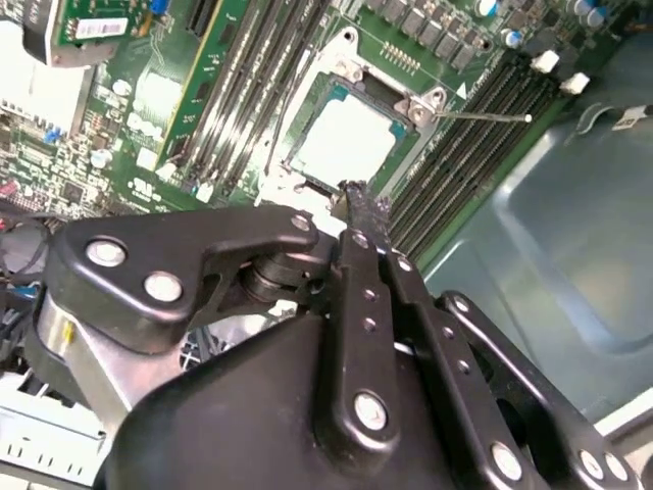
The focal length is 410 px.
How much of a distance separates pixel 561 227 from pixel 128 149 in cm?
23.5

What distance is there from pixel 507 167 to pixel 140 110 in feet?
0.690

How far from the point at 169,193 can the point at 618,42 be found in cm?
25.6

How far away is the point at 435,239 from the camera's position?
0.258 meters

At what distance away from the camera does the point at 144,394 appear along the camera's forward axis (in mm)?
62

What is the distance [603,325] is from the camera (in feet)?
0.477

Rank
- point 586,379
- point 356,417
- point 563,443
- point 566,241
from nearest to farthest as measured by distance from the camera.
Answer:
point 356,417, point 563,443, point 586,379, point 566,241

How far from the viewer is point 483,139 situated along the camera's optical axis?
225mm

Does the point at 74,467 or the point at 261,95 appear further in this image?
the point at 74,467

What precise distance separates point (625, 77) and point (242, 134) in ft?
0.632

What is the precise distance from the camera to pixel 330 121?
0.705ft

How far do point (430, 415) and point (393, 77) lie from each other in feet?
0.588

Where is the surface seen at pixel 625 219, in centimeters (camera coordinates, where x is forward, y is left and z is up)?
(15.8, -11.9, 0.9)

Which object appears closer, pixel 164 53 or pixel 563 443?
pixel 563 443

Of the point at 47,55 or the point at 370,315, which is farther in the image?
the point at 47,55

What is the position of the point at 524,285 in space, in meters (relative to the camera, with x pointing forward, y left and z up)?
(0.189, -0.094, -0.020)

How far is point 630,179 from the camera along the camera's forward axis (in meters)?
0.166

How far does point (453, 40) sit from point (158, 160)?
0.157 metres

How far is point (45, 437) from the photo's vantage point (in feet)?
0.815

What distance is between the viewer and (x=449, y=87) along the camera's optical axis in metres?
0.212

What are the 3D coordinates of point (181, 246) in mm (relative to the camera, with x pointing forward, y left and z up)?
(80, 29, -1)

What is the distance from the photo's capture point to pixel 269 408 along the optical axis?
0.062m

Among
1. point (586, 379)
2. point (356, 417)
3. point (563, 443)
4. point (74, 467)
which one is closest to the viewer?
point (356, 417)
